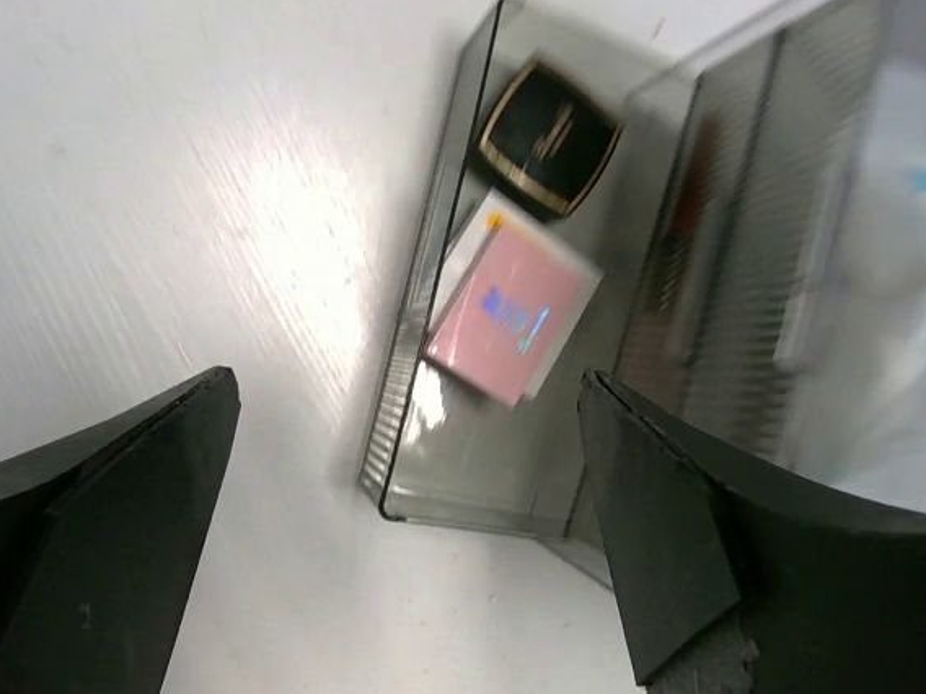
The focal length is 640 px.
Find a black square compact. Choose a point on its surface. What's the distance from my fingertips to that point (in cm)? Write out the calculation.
Where the fingertips would meet: at (407, 384), depth ≈ 14.9 cm
Black square compact: at (548, 140), depth ≈ 32.4 cm
Forward = object depth - fingertip depth = 32.4 - 14.9 = 17.5 cm
Right of the fingertips ≈ 6.4 cm
Down from the fingertips ≈ -10.4 cm
Total distance = √(forward² + right² + down²) = √(17.5² + 6.4² + (-10.4)²) = 21.3 cm
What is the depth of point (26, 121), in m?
0.274
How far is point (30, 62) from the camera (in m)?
0.275
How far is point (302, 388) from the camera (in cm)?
30.6
